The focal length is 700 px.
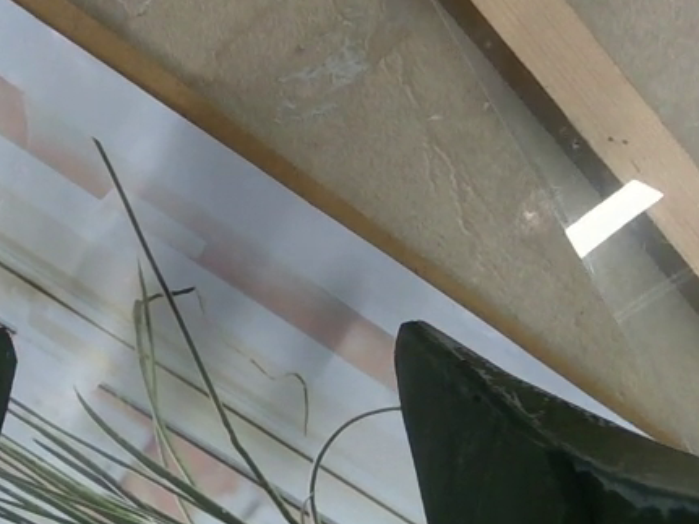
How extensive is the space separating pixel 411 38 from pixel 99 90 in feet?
0.240

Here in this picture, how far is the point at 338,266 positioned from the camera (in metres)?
0.172

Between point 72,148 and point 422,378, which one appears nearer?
point 422,378

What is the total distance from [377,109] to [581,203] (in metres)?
0.056

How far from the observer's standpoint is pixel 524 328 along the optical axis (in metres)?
0.187

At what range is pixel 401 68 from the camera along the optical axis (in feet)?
0.541

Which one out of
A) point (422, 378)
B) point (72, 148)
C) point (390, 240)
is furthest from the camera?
point (390, 240)

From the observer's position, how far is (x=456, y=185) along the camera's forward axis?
17.5 centimetres

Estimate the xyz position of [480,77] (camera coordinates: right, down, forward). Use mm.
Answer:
(30, -44, 168)

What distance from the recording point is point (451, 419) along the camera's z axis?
118mm

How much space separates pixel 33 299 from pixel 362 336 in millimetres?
82

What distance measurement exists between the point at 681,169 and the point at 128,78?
12.3 cm

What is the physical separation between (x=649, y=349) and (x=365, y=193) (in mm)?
85

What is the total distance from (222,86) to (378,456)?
0.338 ft

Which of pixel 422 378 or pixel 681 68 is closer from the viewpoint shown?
pixel 422 378

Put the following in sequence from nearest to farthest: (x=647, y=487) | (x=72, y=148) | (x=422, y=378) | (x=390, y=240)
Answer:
(x=647, y=487)
(x=422, y=378)
(x=72, y=148)
(x=390, y=240)

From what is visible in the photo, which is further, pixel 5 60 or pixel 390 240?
pixel 390 240

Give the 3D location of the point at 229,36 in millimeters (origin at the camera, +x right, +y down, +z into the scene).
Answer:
(-28, -52, 157)

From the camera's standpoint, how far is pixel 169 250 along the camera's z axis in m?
0.165

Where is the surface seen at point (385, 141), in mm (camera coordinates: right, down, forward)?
(8, -29, 169)

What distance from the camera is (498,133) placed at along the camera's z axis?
0.566 feet

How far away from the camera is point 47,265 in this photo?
16.2 cm

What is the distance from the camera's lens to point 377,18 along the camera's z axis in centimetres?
16.1
